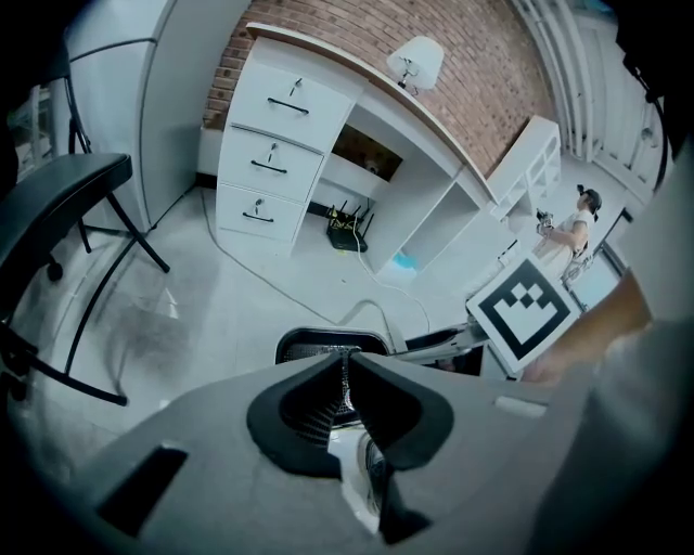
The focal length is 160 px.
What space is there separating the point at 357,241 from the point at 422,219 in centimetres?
44.5

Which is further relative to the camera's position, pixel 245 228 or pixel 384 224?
pixel 384 224

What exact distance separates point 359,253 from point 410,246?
406mm

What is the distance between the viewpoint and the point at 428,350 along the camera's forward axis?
0.458 ft

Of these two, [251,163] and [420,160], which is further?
[420,160]

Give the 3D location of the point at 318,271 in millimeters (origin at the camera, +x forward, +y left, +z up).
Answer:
(763, 137, 10)

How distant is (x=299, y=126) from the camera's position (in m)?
0.353

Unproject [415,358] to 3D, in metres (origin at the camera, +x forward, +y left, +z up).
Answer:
(0.141, -0.066, -0.082)

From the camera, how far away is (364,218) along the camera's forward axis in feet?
3.811

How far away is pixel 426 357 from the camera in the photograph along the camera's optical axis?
0.132 meters

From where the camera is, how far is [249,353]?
0.408 metres

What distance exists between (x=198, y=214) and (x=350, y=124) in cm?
89.1

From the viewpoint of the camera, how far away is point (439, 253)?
3.099 feet

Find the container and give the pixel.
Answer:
(324, 345)

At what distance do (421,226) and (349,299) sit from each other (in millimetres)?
769

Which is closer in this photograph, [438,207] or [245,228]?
[245,228]

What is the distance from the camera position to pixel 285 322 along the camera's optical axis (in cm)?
53.0

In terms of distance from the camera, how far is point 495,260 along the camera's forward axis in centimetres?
108.5
